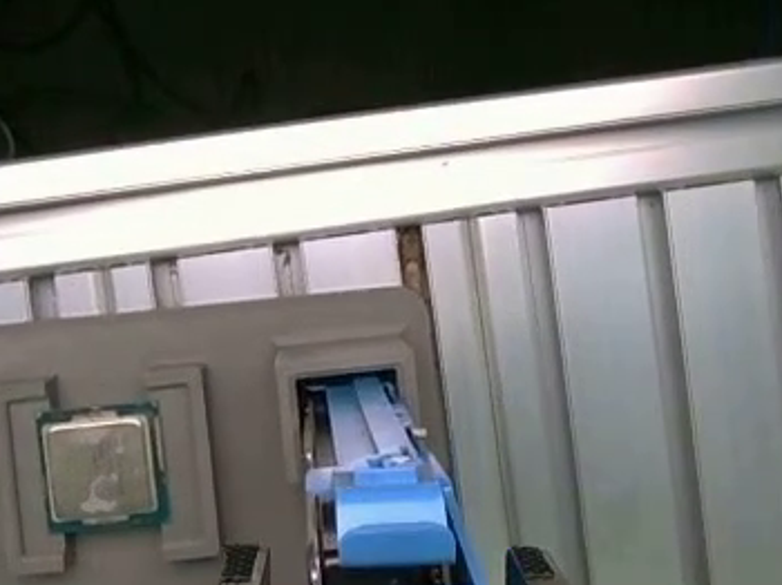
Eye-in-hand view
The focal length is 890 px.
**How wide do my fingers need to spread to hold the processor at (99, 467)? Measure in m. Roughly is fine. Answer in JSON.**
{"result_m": 0.04}

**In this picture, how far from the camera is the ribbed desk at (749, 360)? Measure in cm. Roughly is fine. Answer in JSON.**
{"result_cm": 29}

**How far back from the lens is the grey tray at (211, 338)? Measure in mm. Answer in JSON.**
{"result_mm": 276}

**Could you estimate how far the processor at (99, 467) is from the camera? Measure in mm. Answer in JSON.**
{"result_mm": 263}

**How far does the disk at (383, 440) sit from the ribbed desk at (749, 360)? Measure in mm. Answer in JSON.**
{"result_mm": 169}

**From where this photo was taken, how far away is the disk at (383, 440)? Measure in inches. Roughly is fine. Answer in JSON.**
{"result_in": 7}

